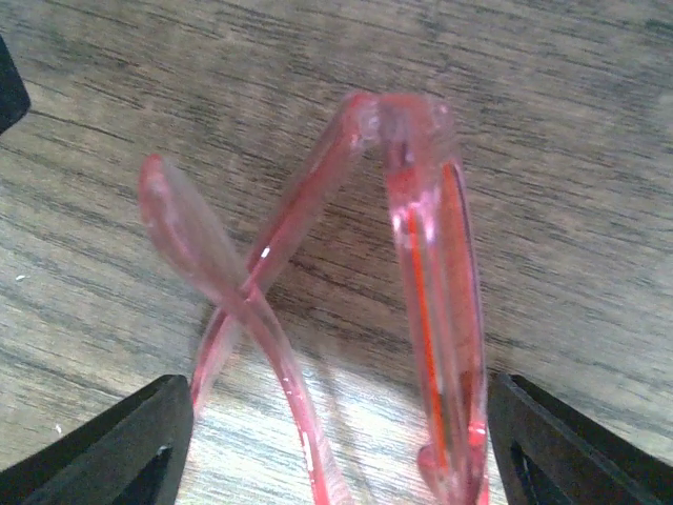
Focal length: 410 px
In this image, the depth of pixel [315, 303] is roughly 3.7 inches.
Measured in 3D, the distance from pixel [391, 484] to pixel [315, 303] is 2.1 inches.
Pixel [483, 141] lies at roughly 3.2 inches from the camera.
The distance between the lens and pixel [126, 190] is 3.6 inches.
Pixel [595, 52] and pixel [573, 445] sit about 2.7 inches from each other.
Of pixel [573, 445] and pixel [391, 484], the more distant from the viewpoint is pixel [391, 484].
